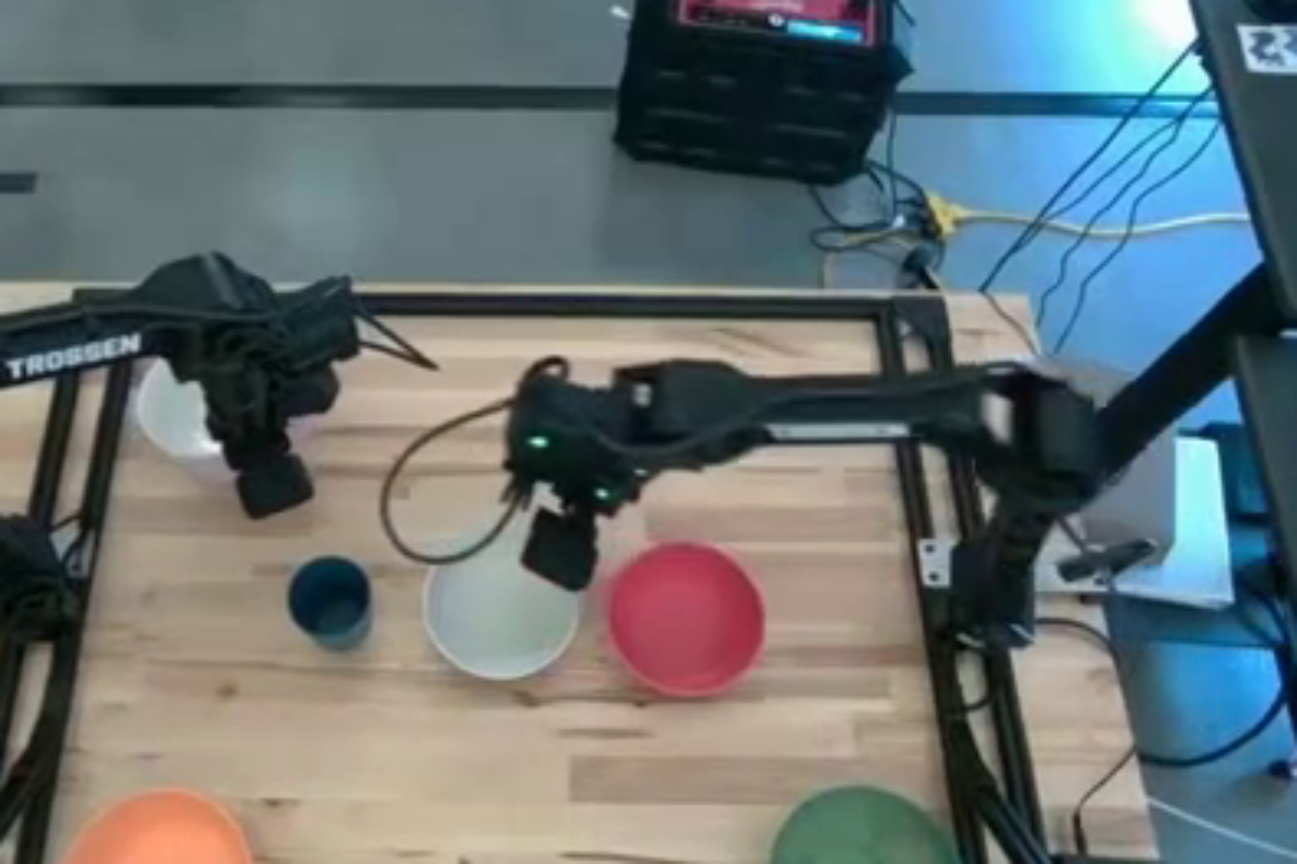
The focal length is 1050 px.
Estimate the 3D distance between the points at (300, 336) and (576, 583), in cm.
30.1
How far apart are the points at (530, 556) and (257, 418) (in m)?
0.259
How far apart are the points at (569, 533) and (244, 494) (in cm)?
27.7
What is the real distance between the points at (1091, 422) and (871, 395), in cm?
14.8
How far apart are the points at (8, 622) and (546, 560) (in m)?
0.488
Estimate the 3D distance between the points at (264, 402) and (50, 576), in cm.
25.5
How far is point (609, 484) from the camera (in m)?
0.844
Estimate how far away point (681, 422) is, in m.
0.740
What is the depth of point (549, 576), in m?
0.875
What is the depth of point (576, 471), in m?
0.856
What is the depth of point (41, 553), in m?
0.910
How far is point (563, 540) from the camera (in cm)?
87.5
